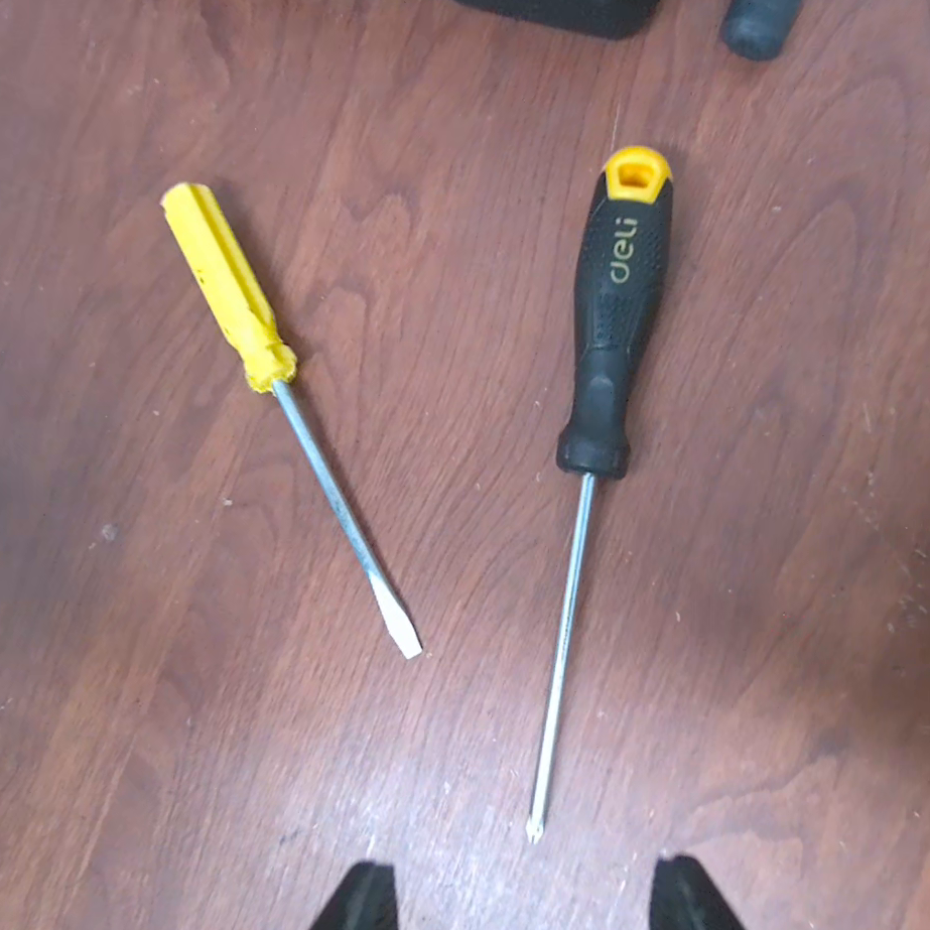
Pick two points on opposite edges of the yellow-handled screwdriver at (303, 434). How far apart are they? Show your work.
True span ≈ 16.4 cm
Endpoints: (179, 184), (414, 656)
Span in pixels = √((414 - 179)² + (656 - 184)²) = 527 px
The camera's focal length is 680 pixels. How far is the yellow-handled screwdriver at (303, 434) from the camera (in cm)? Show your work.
Depth = focal length × true span / span in pixels = 680 × 16.4 / 527 = 21.2 cm
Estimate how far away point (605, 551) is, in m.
0.203
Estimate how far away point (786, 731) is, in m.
0.189
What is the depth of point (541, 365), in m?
0.211
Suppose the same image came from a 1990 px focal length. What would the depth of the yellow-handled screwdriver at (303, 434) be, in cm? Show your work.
Depth = focal length × true span / span in pixels = 1990 × 16.4 / 527 = 61.9 cm
